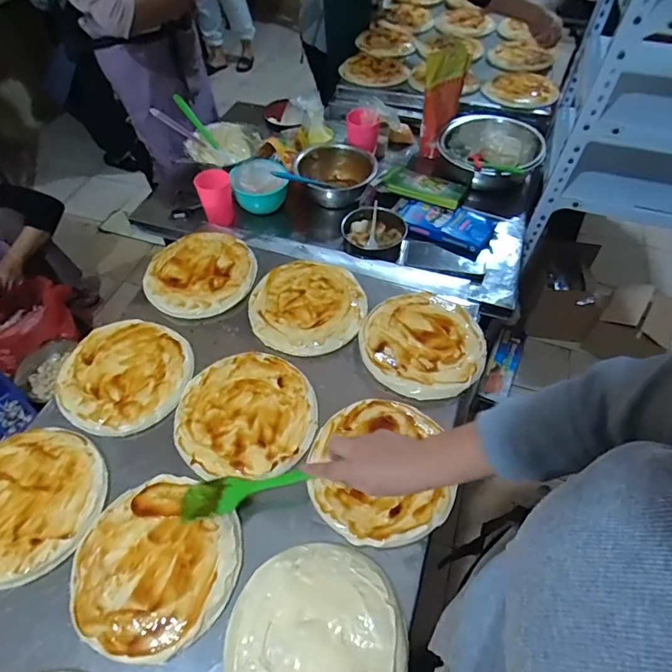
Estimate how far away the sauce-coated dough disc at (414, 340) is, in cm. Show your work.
Endpoints: (358, 345), (485, 345)
Physical size ≈ 20.9 cm
Apparent size = 485 - 358 = 127 px
Focal length ≈ 450 px
Depth = focal length × physical size / apparent size = 450 × 20.9 / 127 = 74.1 cm
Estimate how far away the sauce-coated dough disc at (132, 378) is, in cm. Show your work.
Endpoints: (57, 378), (191, 378)
Physical size ≈ 21.0 cm
Apparent size = 191 - 57 = 134 px
Depth = focal length × physical size / apparent size = 450 × 21.0 / 134 = 70.5 cm
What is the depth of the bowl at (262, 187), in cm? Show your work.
Endpoints: (230, 183), (288, 183)
Physical size ≈ 13.7 cm
Apparent size = 288 - 230 = 58 px
Depth = focal length × physical size / apparent size = 450 × 13.7 / 58 = 106.3 cm
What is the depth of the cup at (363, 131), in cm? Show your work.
Endpoints: (366, 107), (366, 151)
Physical size ≈ 10.9 cm
Apparent size = 151 - 107 = 44 px
Depth = focal length × physical size / apparent size = 450 × 10.9 / 44 = 111.5 cm
